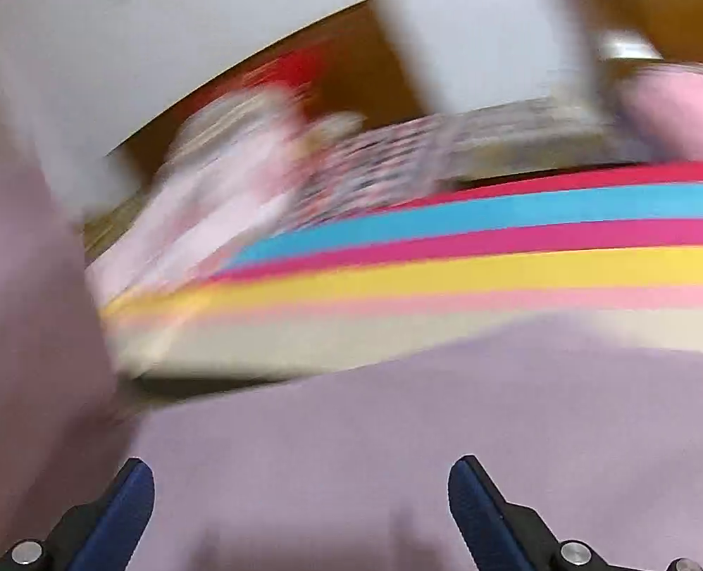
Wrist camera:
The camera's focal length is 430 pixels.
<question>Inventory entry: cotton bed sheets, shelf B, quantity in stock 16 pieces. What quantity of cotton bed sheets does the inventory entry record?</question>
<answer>The entry records 16 pieces in stock.</answer>
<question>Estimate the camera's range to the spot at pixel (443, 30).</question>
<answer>~121.2 centimetres</answer>
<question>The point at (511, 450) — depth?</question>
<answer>~14.9 centimetres</answer>
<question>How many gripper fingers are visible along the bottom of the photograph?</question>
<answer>Two gripper fingers</answer>
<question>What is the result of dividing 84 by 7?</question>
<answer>Dividing 84 by 7 gives 12.</answer>
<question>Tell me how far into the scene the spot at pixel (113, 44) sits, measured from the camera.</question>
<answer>~144.4 centimetres</answer>
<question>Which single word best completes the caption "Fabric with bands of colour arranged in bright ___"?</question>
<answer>Stripes</answer>
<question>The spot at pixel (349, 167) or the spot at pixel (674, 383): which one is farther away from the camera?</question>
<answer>the spot at pixel (349, 167)</answer>
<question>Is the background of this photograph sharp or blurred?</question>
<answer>The background is noticeably blurred.</answer>
